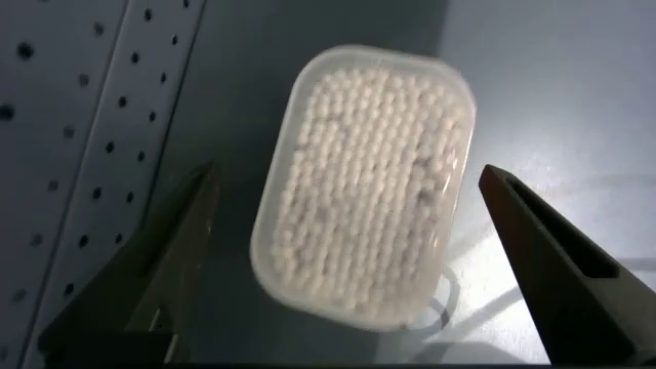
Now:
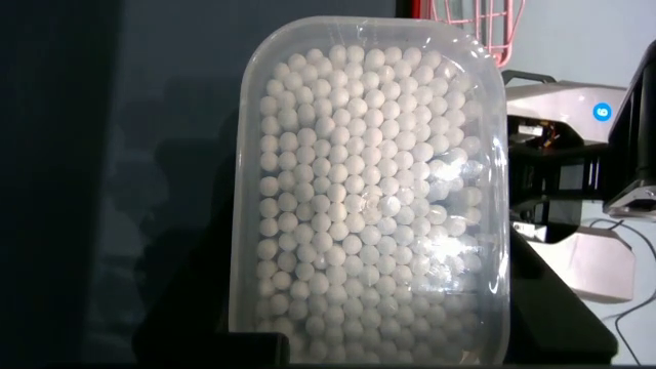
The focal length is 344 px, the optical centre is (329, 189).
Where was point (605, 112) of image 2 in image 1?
out of view
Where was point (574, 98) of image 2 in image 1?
out of view
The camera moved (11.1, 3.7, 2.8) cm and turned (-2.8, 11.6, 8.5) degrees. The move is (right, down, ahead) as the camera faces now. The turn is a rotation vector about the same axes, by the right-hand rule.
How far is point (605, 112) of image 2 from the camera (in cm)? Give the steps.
Match in image 1: out of view, so can't triangulate
Estimated depth ≈ 91.6 cm
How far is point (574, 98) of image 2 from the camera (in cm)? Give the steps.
Match in image 1: out of view, so can't triangulate
Estimated depth ≈ 91.6 cm
